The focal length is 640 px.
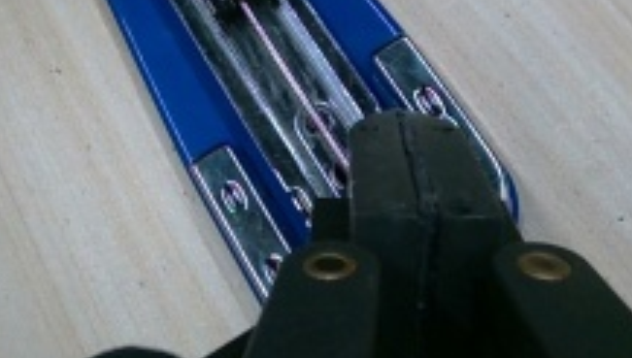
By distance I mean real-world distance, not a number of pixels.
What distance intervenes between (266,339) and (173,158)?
99mm

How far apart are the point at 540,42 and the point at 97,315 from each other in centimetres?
11.7

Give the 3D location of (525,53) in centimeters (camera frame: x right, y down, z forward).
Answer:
(4.9, -2.9, 14.4)

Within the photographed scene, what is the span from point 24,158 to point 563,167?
12.4cm

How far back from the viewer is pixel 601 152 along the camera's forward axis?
0.447ft

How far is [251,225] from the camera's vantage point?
12.8cm

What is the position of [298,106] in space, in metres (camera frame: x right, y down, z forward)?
(-0.003, -0.015, 0.132)

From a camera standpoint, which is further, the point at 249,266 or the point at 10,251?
the point at 10,251

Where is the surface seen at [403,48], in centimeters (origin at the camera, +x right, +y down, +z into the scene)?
(1.9, -2.8, 13.3)

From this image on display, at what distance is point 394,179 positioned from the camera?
2.87 inches

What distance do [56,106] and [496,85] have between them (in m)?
0.105

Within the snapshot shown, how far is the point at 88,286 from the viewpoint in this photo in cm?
14.3

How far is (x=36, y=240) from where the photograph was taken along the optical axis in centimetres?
14.7

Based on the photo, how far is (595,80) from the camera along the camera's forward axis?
140 millimetres

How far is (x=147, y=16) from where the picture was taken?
0.143m

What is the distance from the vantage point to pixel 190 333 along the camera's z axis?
13.8cm

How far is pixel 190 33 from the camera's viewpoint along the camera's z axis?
5.51 inches

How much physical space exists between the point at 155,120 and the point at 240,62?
28 millimetres

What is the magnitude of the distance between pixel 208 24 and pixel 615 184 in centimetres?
9.6
